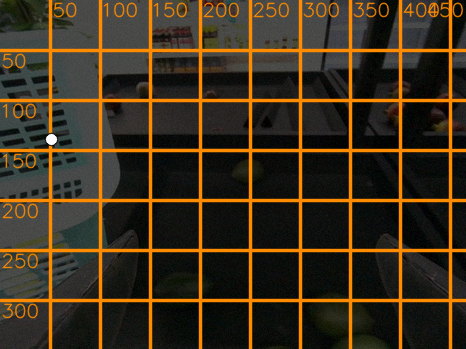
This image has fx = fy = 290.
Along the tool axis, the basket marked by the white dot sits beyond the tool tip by 27.6 cm.
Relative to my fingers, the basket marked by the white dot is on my left.
